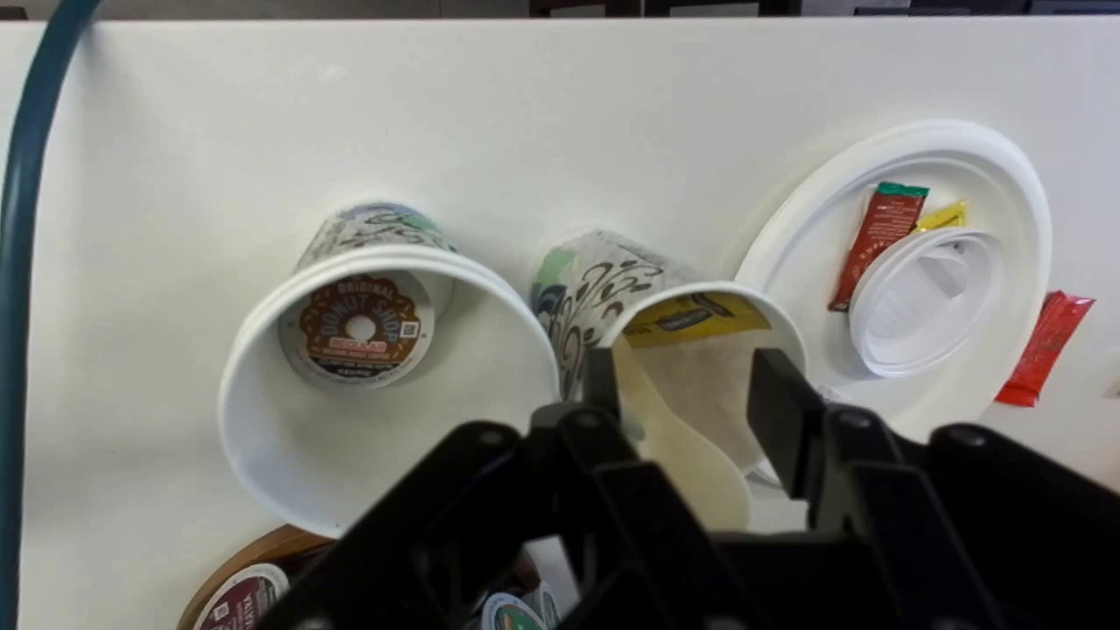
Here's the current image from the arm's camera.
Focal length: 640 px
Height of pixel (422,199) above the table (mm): 0
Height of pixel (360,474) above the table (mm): 99
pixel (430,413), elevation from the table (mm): 71
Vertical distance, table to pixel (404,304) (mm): 64
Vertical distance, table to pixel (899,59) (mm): 0
